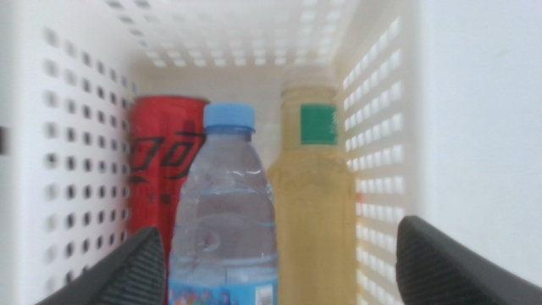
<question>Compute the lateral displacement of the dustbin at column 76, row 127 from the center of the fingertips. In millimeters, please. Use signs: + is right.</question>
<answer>-114</answer>
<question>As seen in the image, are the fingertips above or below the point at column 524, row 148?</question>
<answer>below</answer>
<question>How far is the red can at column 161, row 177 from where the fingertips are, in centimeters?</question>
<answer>16.1</answer>
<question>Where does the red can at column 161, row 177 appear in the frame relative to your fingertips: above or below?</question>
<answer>above</answer>
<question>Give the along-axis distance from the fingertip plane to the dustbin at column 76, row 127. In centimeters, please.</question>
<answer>10.9</answer>
